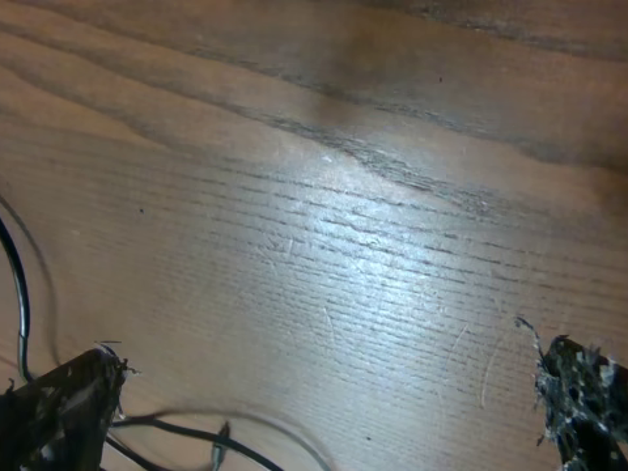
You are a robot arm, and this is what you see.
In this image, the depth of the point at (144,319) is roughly 0.214m.
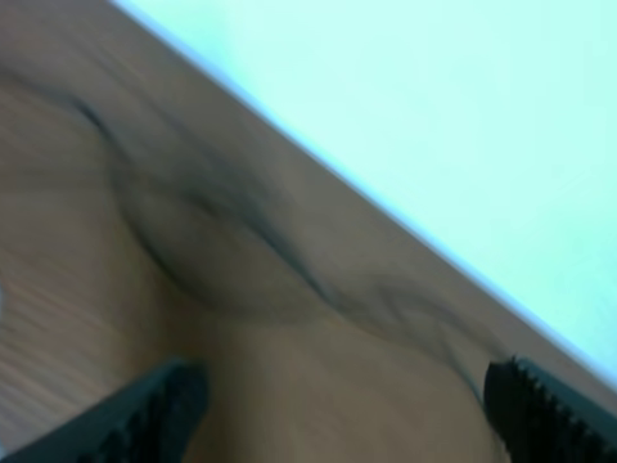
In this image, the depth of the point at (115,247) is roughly 0.350m.
